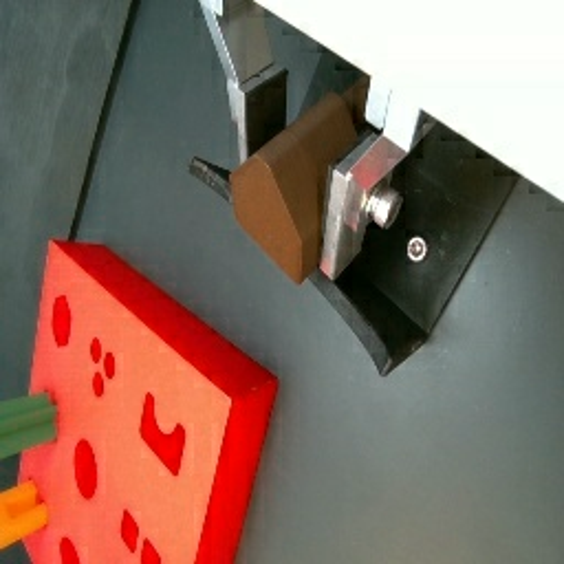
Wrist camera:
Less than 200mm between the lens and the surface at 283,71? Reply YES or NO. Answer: YES.
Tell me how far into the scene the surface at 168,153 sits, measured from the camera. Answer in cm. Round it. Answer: The depth is 30cm.
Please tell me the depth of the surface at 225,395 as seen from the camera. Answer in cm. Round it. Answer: About 19cm.
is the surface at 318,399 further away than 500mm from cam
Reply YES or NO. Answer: NO.
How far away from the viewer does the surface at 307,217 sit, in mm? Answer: It's roughly 131mm from the lens.
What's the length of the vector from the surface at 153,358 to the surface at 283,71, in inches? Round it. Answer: Around 6in.
